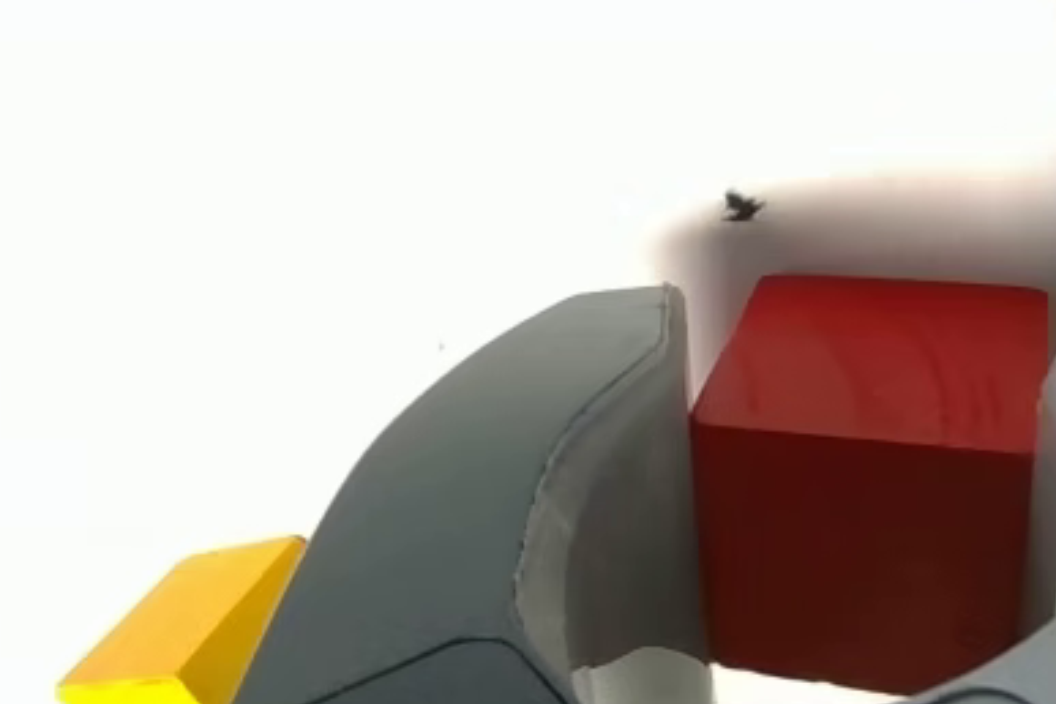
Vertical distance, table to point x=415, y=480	7 cm
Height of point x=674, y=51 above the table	0 cm
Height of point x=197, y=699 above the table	4 cm
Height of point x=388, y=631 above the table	9 cm
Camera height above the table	13 cm
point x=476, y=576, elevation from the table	8 cm
